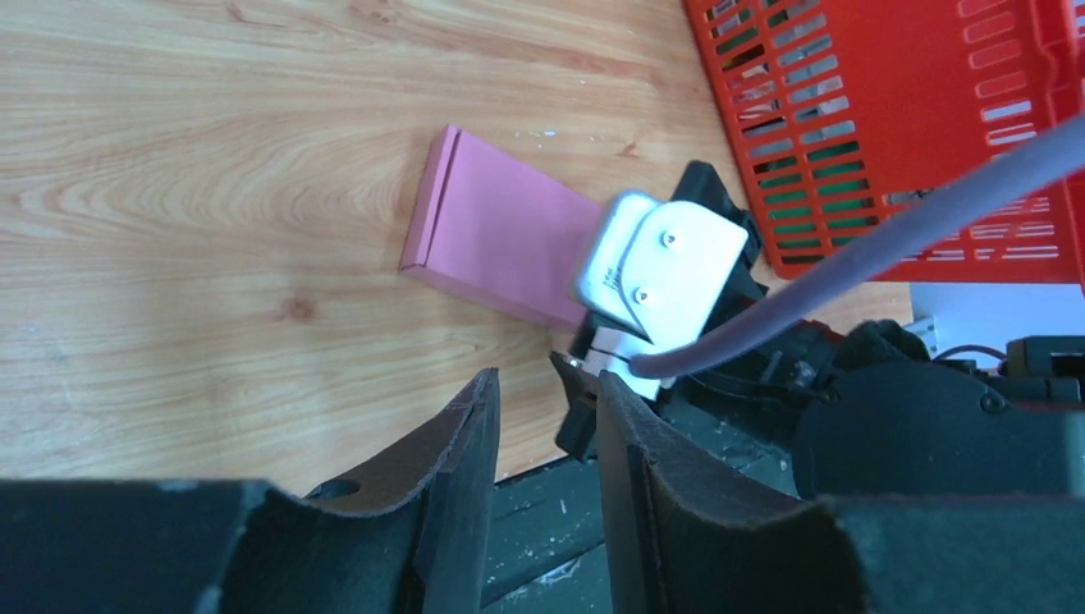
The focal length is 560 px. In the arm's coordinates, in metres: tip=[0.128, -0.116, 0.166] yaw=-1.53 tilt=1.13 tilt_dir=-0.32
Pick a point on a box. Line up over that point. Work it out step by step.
Box: pixel (503, 224)
Spot straight below the gripper: (355, 375)
Offset right in the image ≈ 0.071 m
Offset up in the image ≈ 0.085 m
Image right, in the arm's axes = (cos(yaw), sin(yaw)) = (cos(-1.53), sin(-1.53)) = (0.041, -0.999)
Image up, in the arm's axes = (-sin(yaw), cos(yaw)) = (0.999, 0.041)
Move = offset right × image right + offset up × image up = 0.071 × (0.041, -0.999) + 0.085 × (0.999, 0.041) = (0.088, -0.067) m
New position = tip + move = (0.128, -0.116) + (0.088, -0.067) = (0.216, -0.183) m
Distance to move = √(0.088² + (-0.067)²) = 0.111 m
Lined up already (within 0.02 m)? 0.111 ≥ 0.02, so no
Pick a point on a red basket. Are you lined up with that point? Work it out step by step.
Red basket: pixel (879, 92)
Spot straight below the gripper: (355, 375)
Offset right in the image ≈ 0.304 m
Offset up in the image ≈ 0.197 m
Image right, in the arm's axes = (cos(yaw), sin(yaw)) = (cos(-1.53), sin(-1.53)) = (0.041, -0.999)
Image up, in the arm's axes = (-sin(yaw), cos(yaw)) = (0.999, 0.041)
Move = offset right × image right + offset up × image up = 0.304 × (0.041, -0.999) + 0.197 × (0.999, 0.041) = (0.209, -0.296) m
New position = tip + move = (0.128, -0.116) + (0.209, -0.296) = (0.337, -0.412) m
Distance to move = √(0.209² + (-0.296)²) = 0.362 m
Lined up (within 0.02 m)? 0.362 ≥ 0.02, so no
